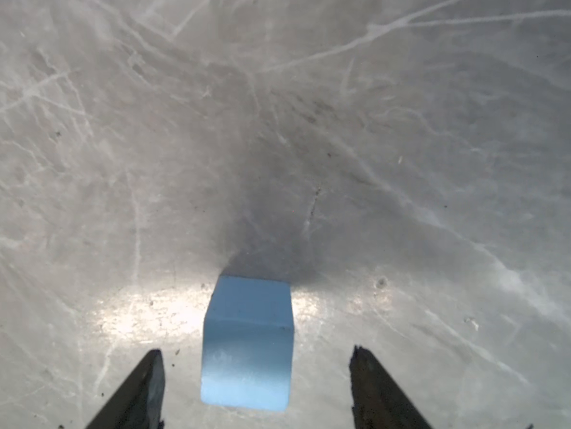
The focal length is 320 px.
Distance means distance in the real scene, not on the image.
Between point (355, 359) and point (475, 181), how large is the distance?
8.0cm

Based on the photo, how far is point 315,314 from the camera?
142 mm

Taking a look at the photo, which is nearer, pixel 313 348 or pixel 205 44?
pixel 205 44

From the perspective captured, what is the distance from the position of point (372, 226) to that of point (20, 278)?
0.486 feet

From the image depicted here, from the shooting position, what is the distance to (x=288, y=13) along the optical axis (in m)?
0.113

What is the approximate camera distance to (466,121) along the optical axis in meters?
0.126

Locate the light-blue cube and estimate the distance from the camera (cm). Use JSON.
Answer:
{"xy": [250, 341], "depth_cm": 10.8}

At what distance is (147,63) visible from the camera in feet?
0.375

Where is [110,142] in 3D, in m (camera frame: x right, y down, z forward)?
(-0.069, -0.027, 0.120)

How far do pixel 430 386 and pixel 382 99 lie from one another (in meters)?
0.115

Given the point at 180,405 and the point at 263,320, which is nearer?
the point at 263,320

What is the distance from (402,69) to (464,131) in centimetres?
3.2

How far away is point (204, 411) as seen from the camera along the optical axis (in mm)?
151

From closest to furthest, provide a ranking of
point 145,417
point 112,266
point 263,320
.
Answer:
point 145,417
point 263,320
point 112,266

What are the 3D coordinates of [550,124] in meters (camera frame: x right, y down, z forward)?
(0.098, -0.032, 0.127)

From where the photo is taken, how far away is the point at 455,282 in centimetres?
14.1

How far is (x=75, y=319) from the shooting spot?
0.451 feet

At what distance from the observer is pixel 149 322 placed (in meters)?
0.139
